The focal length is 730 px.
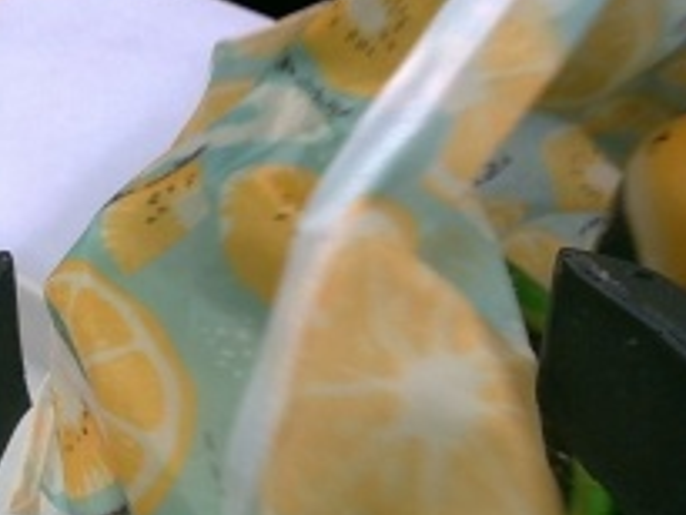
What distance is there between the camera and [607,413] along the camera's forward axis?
0.285ft

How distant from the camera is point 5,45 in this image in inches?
15.60

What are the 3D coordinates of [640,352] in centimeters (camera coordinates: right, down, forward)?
(3.0, 1.0, 8.1)

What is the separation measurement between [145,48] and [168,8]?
0.060 metres

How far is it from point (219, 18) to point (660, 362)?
17.89 inches

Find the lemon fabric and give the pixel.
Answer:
(373, 413)

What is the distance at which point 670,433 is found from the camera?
3.00 inches

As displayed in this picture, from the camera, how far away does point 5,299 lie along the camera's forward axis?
89mm

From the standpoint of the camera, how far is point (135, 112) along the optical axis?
1.251 feet

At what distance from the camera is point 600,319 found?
0.285 feet

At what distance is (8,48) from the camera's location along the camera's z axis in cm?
39.5

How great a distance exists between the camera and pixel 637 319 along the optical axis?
0.267 feet

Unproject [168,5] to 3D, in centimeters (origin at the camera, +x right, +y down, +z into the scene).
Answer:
(-11.9, -17.2, 47.9)
